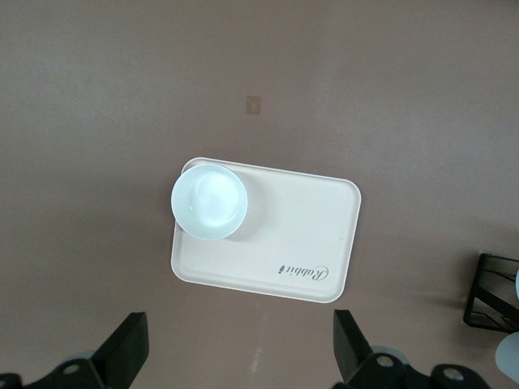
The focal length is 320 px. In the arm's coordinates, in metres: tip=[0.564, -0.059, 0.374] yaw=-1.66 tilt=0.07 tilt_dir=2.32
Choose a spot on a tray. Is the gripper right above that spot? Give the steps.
Tray: at (289, 250)
Going straight down, the gripper lands at: (266, 204)
Gap right in the picture ≈ 0.039 m
Gap up in the picture ≈ -0.083 m
Picture right, in the arm's axes = (cos(yaw), sin(yaw)) = (cos(-1.66), sin(-1.66)) = (-0.089, -0.996)
Picture up, in the arm's axes = (-sin(yaw), cos(yaw)) = (0.996, -0.089)
Move = gap right × picture right + gap up × picture up = 0.039 × (-0.089, -0.996) + (-0.083) × (0.996, -0.089) = (-0.086, -0.031) m
New position = tip + move = (0.564, -0.059) + (-0.086, -0.031) = (0.478, -0.090) m
Length of the move = √((-0.086)² + (-0.031)²) = 0.091 m
Lined up (within 0.02 m)? 0.091 ≥ 0.02, so no
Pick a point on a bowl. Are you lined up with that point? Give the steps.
Bowl: at (209, 194)
Going straight down, the gripper lands at: (266, 204)
Gap right in the picture ≈ -0.093 m
Gap up in the picture ≈ 0.020 m
Picture right, in the arm's axes = (cos(yaw), sin(yaw)) = (cos(-1.66), sin(-1.66)) = (-0.089, -0.996)
Picture up, in the arm's axes = (-sin(yaw), cos(yaw)) = (0.996, -0.089)
Move = gap right × picture right + gap up × picture up = -0.093 × (-0.089, -0.996) + 0.020 × (0.996, -0.089) = (0.028, 0.091) m
New position = tip + move = (0.564, -0.059) + (0.028, 0.091) = (0.592, 0.032) m
Length of the move = √(0.028² + 0.091²) = 0.095 m
Lined up (within 0.02 m)? 0.095 ≥ 0.02, so no
